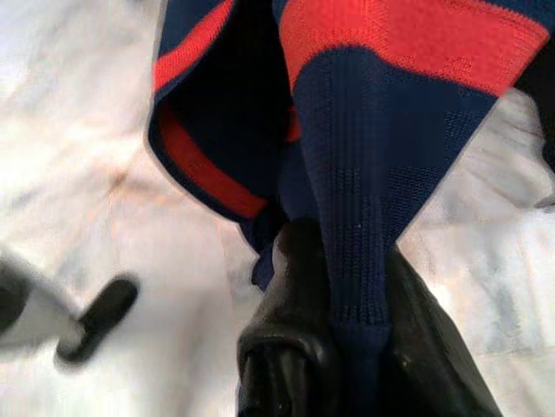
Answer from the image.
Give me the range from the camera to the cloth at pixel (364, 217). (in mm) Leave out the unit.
59
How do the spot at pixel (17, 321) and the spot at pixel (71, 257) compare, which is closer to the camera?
spot at pixel (17, 321)
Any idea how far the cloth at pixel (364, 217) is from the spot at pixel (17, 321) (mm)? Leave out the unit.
449
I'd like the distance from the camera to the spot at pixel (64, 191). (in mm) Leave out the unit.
768
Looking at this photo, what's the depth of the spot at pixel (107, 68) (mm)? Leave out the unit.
897
